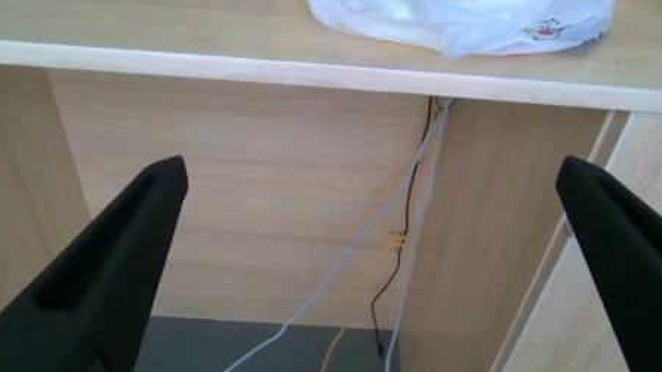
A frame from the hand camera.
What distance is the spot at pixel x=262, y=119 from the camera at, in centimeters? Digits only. 92.3
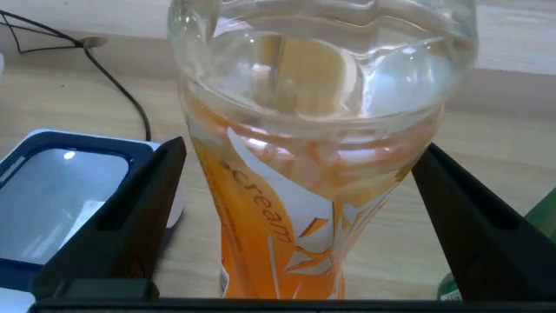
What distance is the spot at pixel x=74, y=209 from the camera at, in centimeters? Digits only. 15.4
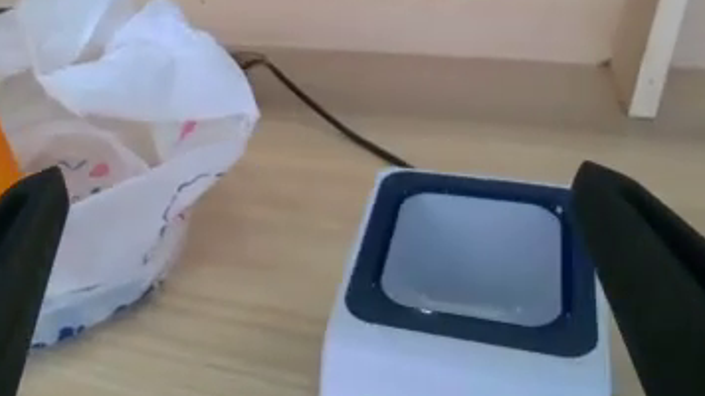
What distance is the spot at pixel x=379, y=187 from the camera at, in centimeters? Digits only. 29.7
